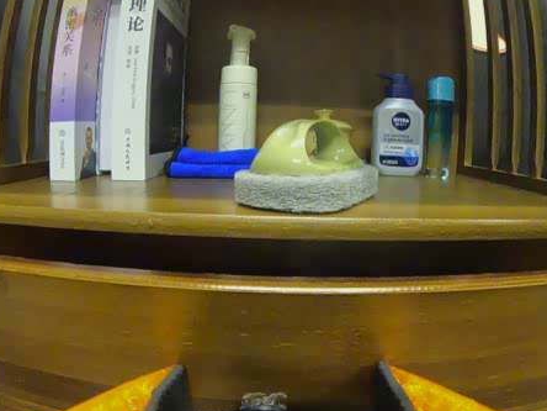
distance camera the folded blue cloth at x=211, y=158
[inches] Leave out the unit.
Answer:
15.3
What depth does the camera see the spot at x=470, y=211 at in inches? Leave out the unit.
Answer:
9.4
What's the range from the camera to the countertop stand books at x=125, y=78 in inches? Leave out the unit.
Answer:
13.5
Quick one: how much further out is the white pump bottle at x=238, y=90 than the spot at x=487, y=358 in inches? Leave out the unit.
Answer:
11.6
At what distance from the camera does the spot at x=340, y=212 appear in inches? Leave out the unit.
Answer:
9.0
